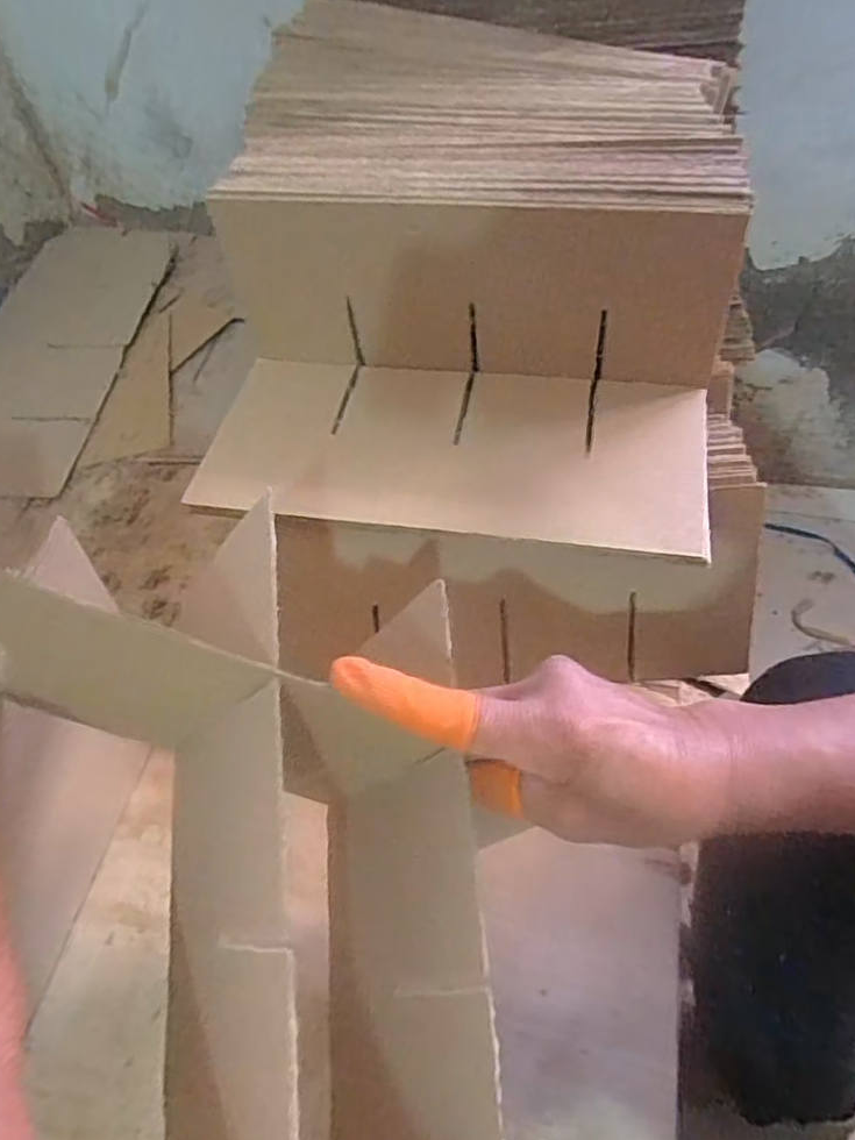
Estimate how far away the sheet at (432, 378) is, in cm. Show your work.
Opposite edges: (213, 216), (738, 266)
Actual span ≈ 31.3 cm
Span in the image = sqrt((738 - 213)^2 + (266 - 216)^2) = 527 px
Focal length ≈ 710 px
Depth = focal length * actual span / span in the image = 710 * 31.3 / 527 = 42.2 cm
